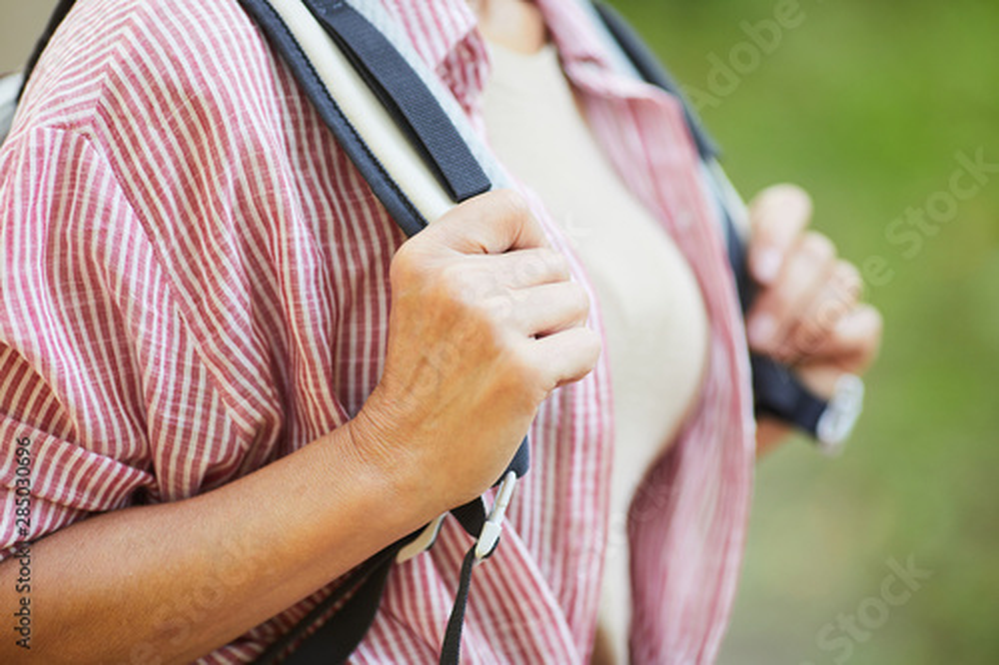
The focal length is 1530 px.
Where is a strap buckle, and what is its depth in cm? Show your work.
Pixel: (496, 518)
Opposite edges: (480, 560), (512, 472)
Size in pixels = sqrt((512 - 480)^2 + (560 - 472)^2) = 94 px
True size: about 2.9 cm
Distance = focal length * true size / size in pixels = 1530 * 2.9 / 94 = 47.2 cm
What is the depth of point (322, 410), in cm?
48.5
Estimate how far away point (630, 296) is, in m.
0.580
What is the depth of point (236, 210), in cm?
46.6
